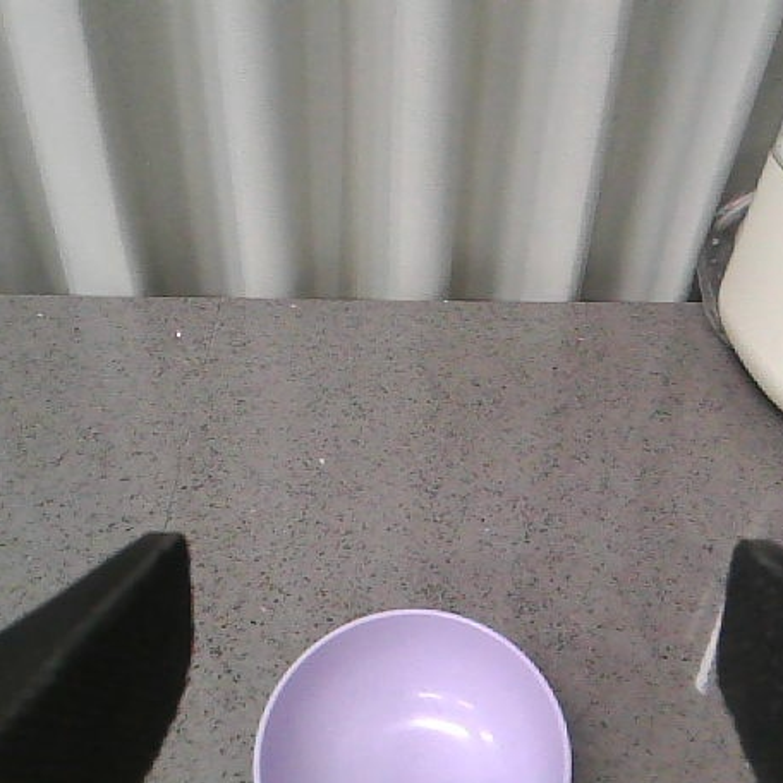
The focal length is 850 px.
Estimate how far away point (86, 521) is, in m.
0.52
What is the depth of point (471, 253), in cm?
75.1
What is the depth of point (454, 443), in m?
0.60
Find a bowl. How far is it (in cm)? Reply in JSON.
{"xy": [414, 716], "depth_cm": 41.6}
